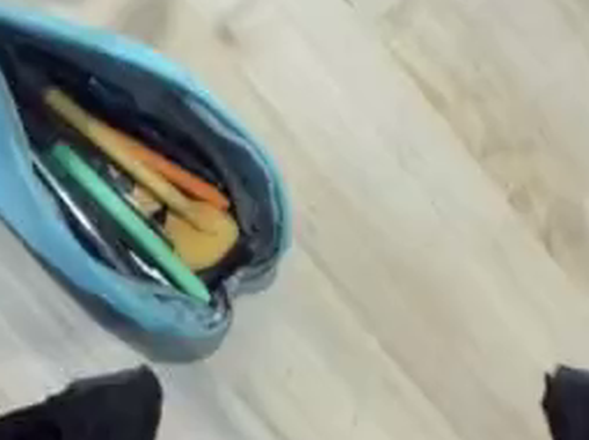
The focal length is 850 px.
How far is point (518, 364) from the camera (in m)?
0.563
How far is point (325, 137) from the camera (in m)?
0.542
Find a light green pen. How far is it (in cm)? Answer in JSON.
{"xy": [110, 200], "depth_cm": 45.1}
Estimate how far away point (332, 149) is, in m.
0.542
